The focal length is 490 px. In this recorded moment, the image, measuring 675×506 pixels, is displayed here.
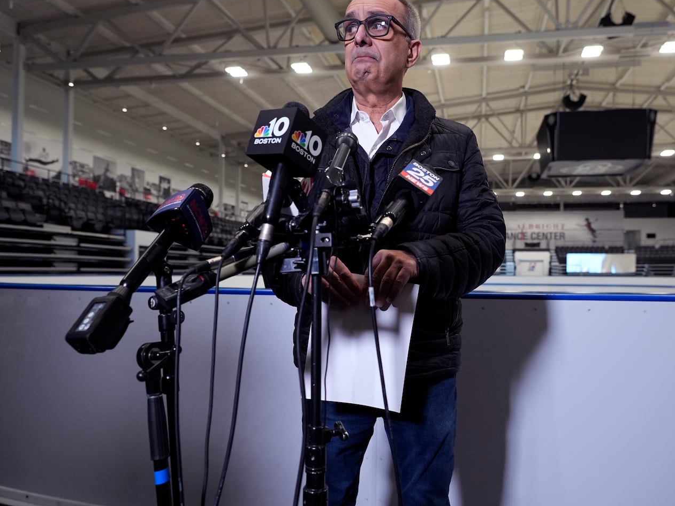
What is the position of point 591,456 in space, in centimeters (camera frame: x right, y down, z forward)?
(78, 62, 145)

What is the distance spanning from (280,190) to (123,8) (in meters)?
8.65

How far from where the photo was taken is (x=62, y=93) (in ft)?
36.0

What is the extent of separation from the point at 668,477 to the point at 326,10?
22.0ft

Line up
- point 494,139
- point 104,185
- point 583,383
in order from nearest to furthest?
point 583,383, point 104,185, point 494,139

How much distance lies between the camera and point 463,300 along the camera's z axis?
61.8 inches

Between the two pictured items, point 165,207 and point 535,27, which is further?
point 535,27

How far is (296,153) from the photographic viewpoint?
62 centimetres

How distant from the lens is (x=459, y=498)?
154cm

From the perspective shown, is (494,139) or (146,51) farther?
(494,139)

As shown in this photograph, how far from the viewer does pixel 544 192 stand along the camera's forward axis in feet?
63.6

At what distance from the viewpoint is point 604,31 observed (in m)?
6.58

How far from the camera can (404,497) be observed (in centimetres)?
98

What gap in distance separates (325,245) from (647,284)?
7.09ft

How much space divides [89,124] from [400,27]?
495 inches

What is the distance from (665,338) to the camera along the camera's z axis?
55.6 inches

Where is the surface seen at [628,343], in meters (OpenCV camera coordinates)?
(0.89, 0.28, 1.44)

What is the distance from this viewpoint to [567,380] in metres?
1.47

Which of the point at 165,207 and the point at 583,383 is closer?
the point at 165,207

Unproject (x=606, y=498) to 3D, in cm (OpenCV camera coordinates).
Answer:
(81, 74, 143)

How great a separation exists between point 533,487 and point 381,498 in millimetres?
489

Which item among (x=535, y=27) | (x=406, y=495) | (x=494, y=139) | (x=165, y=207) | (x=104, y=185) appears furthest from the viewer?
(x=494, y=139)

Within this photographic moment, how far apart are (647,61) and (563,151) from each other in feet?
14.1
